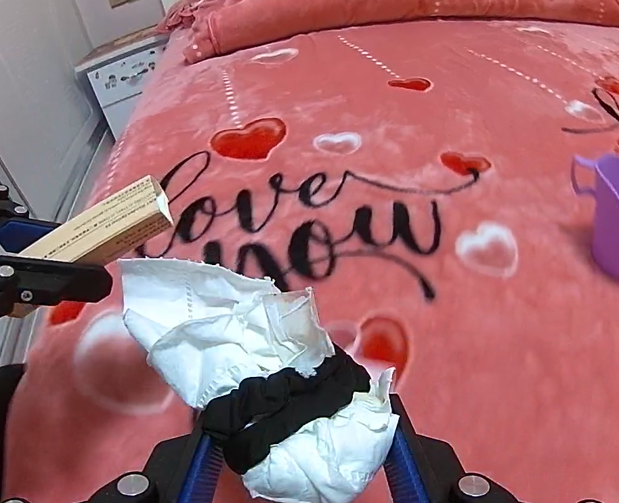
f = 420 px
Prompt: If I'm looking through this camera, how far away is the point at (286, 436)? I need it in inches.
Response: 4in

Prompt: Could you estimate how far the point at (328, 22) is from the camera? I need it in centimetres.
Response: 77cm

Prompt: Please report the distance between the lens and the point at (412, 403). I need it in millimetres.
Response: 203mm

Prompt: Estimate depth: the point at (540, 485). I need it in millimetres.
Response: 158mm

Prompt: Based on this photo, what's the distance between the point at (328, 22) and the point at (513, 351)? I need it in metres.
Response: 0.77m

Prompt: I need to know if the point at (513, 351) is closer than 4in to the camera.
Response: no

